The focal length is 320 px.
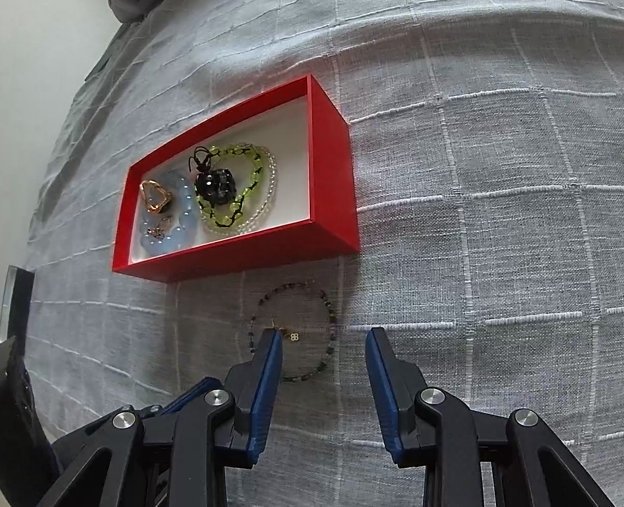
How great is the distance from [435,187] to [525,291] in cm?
7.7

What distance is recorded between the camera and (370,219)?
0.18 meters

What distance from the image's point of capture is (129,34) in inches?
23.29

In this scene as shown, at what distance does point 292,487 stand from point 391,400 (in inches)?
5.81

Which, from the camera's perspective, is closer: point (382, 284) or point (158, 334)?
point (382, 284)

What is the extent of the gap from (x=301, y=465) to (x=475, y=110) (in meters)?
0.25

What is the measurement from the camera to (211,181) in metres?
0.18

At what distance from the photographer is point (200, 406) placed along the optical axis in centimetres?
7.5

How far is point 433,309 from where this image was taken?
156 mm

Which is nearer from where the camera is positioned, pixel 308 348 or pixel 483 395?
pixel 483 395

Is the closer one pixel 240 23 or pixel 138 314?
pixel 138 314

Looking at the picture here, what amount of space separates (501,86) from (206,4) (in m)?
0.52

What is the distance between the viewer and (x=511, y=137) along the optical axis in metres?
0.15

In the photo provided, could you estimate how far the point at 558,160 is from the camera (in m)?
0.14

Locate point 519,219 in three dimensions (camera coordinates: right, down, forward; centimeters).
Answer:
(11.2, -1.9, 14.5)

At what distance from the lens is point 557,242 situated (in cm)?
13.2

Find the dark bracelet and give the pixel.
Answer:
[331,344]

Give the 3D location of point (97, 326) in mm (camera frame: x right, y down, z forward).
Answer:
(-254, 84, 307)
